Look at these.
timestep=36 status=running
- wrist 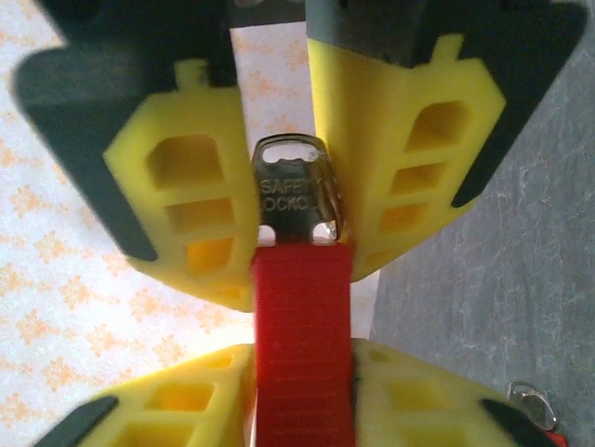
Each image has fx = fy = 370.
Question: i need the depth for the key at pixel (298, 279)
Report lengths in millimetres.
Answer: about 74 millimeters

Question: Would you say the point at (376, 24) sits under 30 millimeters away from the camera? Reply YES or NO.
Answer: NO

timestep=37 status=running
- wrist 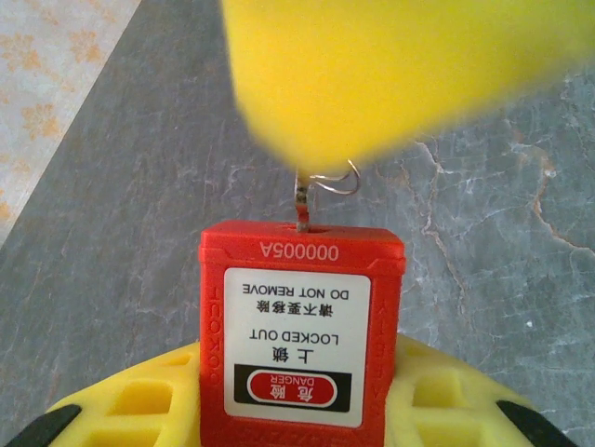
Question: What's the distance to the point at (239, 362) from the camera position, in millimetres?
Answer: about 69 millimeters

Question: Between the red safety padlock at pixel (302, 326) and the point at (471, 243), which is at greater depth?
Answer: the point at (471, 243)

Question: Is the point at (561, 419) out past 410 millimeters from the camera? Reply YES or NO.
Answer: NO

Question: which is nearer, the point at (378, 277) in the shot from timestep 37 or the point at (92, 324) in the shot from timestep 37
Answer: the point at (378, 277) in the shot from timestep 37

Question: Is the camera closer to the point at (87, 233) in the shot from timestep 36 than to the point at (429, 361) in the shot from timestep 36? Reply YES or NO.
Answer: NO

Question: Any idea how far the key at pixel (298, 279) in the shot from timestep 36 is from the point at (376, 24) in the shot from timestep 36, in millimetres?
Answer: about 47 millimeters

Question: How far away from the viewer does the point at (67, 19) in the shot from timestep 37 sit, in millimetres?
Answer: about 551 millimeters

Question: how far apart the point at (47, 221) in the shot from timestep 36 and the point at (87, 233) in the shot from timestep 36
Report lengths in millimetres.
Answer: about 75 millimeters

